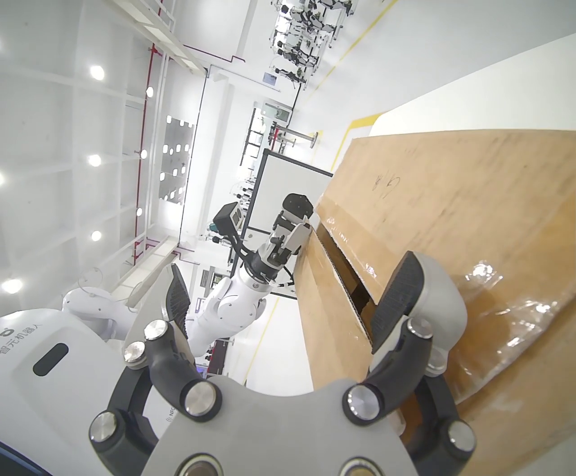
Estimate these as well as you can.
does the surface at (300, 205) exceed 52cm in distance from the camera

No.

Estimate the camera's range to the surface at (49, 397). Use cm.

Approximately 29.5cm.

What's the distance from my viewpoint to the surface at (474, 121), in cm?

Approximately 31.3cm.

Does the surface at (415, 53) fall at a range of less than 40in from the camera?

No.

